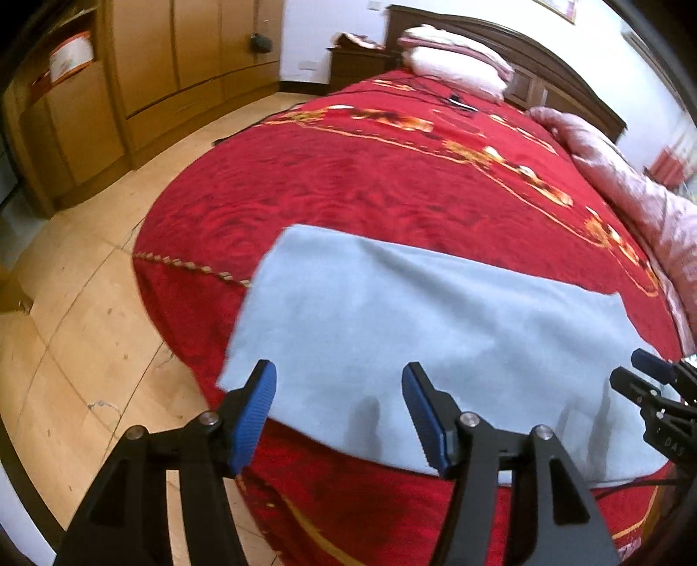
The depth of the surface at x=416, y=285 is 17.7 cm.
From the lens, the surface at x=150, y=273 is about 21.2 cm away.
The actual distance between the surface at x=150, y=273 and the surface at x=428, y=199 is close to 28.4 cm.
